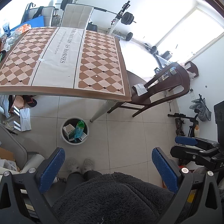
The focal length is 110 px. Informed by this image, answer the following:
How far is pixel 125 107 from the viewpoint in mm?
1217

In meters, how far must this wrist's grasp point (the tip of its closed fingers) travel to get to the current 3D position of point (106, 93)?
0.429

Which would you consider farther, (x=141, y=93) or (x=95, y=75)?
(x=141, y=93)

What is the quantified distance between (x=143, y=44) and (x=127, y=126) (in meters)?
2.705

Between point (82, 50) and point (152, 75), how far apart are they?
6.531 feet

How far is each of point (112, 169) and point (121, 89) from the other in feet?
3.045

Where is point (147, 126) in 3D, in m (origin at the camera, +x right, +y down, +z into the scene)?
(0.530, 0.211, 1.515)

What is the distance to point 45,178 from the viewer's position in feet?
0.204

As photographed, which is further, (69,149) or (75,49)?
(69,149)

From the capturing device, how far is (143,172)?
1229 millimetres

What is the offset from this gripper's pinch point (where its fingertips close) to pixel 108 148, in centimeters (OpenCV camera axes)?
(-3.7, 37.5, 102.9)

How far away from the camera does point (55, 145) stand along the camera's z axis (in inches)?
36.83

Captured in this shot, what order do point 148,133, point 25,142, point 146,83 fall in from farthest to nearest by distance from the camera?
point 148,133
point 146,83
point 25,142

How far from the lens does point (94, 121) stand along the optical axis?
1.208 metres

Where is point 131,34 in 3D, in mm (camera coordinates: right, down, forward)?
(532, -2064, 2243)

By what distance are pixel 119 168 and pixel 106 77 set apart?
102.2 cm

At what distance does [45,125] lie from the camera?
958 mm

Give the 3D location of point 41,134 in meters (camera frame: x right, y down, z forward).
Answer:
(-0.729, 0.221, 0.910)

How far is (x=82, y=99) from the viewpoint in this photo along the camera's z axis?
1.242 m

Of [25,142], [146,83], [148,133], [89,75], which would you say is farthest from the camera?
[148,133]

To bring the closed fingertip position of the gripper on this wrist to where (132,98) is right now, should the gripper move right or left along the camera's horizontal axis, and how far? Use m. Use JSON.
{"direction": "right", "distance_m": 0.220}

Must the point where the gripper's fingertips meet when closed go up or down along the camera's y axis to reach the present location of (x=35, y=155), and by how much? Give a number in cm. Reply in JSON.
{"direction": "down", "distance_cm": 33.6}

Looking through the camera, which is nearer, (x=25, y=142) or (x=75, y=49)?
(x=75, y=49)

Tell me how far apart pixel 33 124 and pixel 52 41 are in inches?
33.39

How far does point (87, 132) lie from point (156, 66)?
2515 mm

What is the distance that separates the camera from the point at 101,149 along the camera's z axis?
1123 millimetres

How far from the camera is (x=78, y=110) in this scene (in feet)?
3.841
